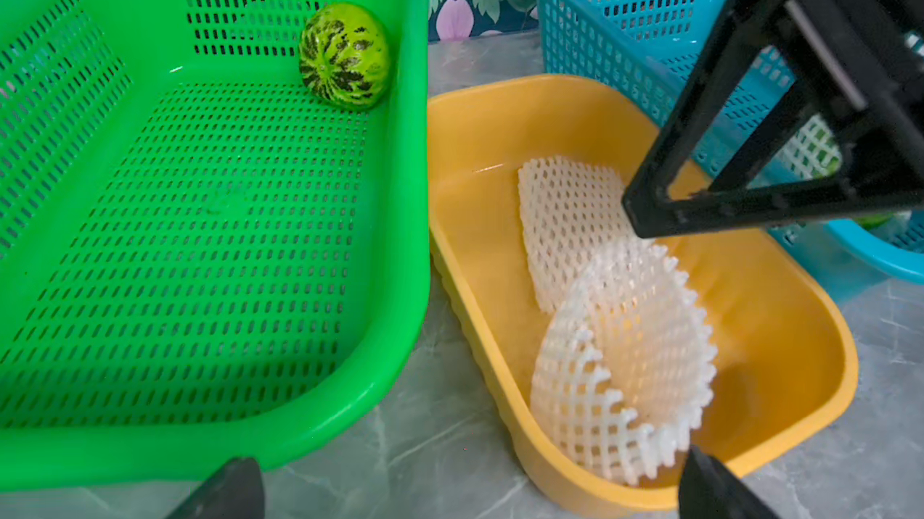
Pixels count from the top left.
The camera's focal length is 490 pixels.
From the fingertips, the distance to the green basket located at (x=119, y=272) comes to 28.5 centimetres.
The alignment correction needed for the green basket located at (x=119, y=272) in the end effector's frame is 21.1 centimetres to the left and 7.4 centimetres down.
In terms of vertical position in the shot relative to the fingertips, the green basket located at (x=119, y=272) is further up.
